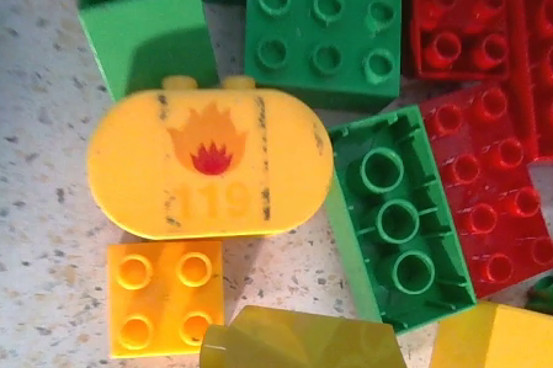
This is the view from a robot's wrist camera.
Between the yellow flame-marked lego at 190,164 and the green brick at 389,217, the object deeper in the scene is the green brick.
A ruler laid along the yellow flame-marked lego at 190,164 would read about 62 millimetres.
The direct distance between the green brick at 389,217 and the yellow flame-marked lego at 190,164 works out to 62 millimetres.
In reality, the yellow flame-marked lego at 190,164 is 38 millimetres wide.
